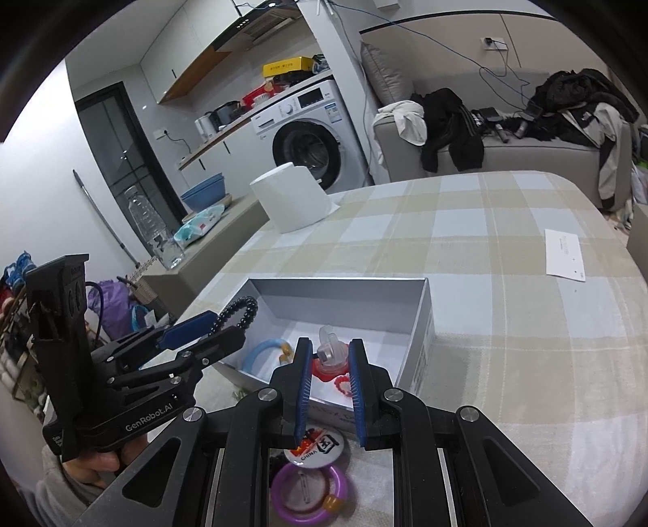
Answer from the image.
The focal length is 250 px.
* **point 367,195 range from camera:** 48.7 cm
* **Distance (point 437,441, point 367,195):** 48.4 cm
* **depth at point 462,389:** 14.8 cm
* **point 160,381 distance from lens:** 11.1 cm
